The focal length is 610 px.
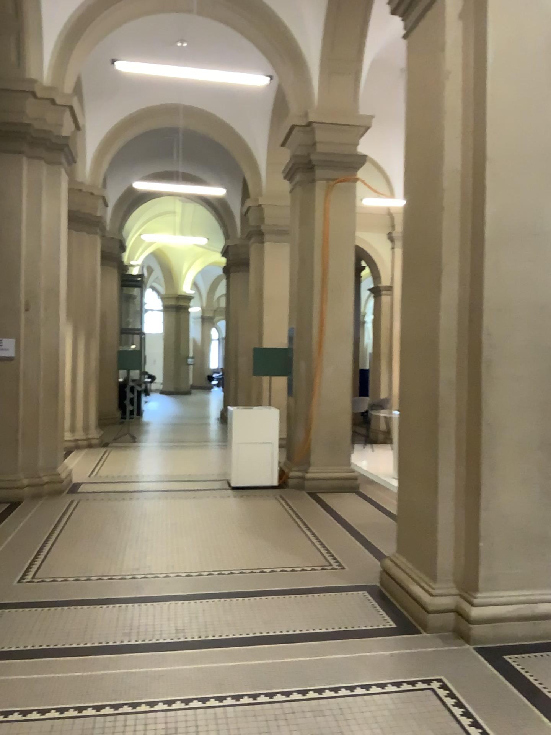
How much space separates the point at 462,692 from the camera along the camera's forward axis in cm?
298

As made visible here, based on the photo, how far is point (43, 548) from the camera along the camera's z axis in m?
4.88

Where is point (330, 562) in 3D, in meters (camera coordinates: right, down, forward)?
(0.41, 1.52, 4.75)

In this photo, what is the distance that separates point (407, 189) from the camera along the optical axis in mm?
4121

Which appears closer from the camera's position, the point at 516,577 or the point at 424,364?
the point at 516,577

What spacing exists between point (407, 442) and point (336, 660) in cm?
146

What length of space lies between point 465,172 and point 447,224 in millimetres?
320

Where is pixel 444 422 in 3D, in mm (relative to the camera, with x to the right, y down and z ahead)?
(1059, 357, 3871)

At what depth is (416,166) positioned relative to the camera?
406 centimetres

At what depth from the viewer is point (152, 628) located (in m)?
3.64

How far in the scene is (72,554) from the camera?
15.7ft

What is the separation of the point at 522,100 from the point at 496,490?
2.34m

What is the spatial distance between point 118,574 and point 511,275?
11.0 feet

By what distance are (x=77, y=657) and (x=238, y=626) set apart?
93 cm

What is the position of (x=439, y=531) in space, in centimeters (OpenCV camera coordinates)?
(102, 104, 386)

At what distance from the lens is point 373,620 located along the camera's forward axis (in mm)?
3793

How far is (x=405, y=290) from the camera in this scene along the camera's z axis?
13.8 ft

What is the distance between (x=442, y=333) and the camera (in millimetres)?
3932

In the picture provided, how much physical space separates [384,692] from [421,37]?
3894 millimetres
